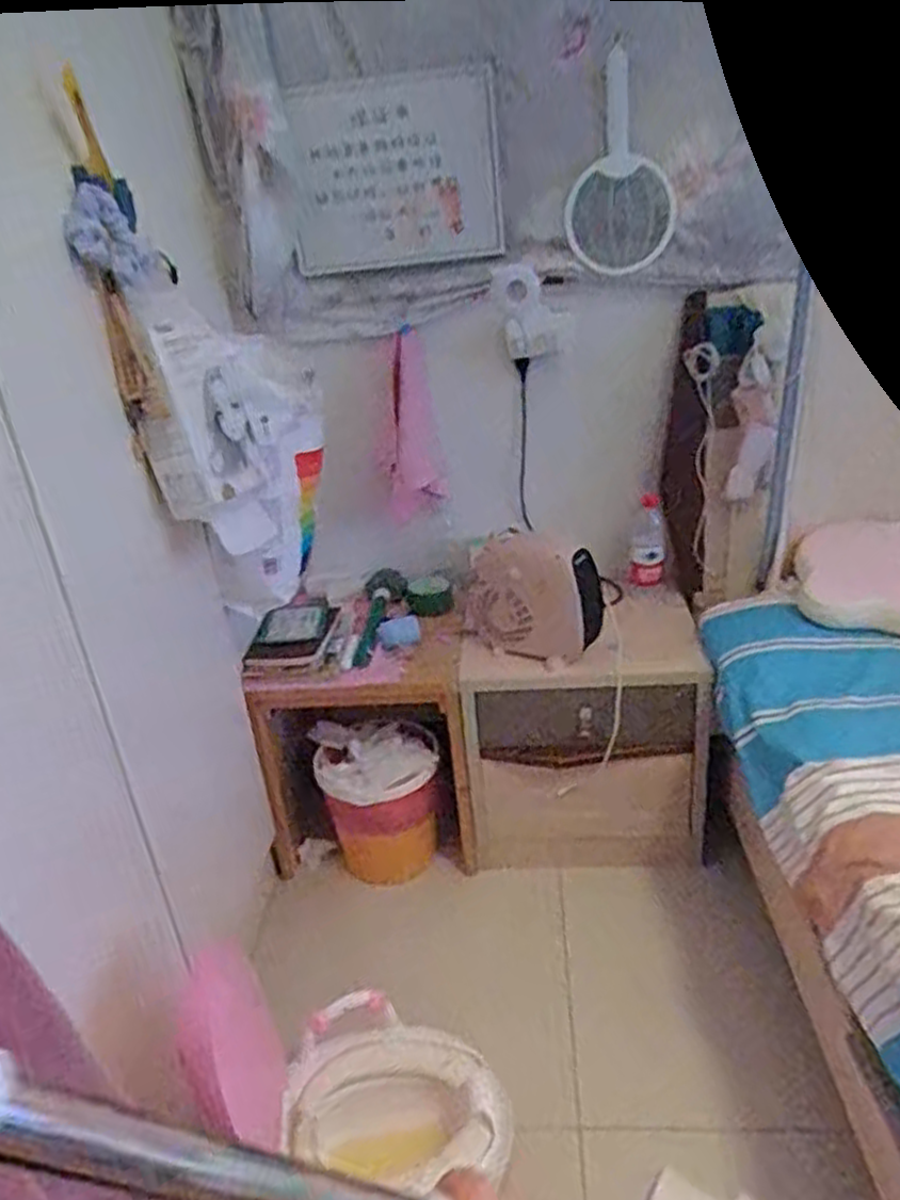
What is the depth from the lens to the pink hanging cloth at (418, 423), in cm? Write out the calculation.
Edges: (396, 331), (426, 509)
Physical size across the line of sight ~ 37.9 cm
Size in pixels = sqrt((426 - 396)**2 + (509 - 331)**2) = 181 px
Focal length ~ 810 px
Depth = focal length * physical size / size in pixels = 810 * 37.9 / 181 = 169.6 cm
